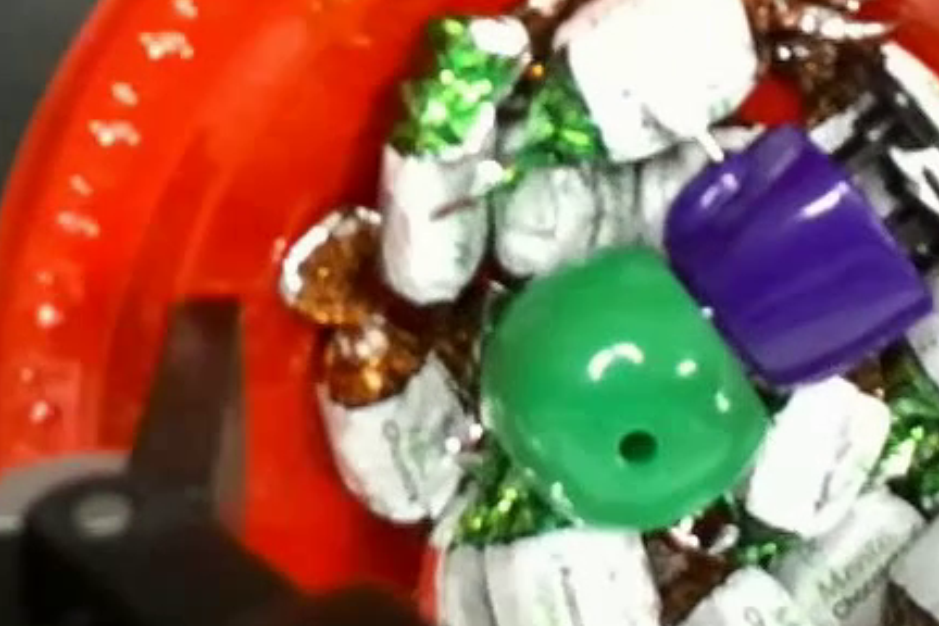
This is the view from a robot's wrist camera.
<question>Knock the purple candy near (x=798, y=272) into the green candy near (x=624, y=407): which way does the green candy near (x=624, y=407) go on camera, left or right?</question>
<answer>left</answer>
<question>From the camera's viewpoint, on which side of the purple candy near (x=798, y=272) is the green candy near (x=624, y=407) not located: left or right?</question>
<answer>right</answer>
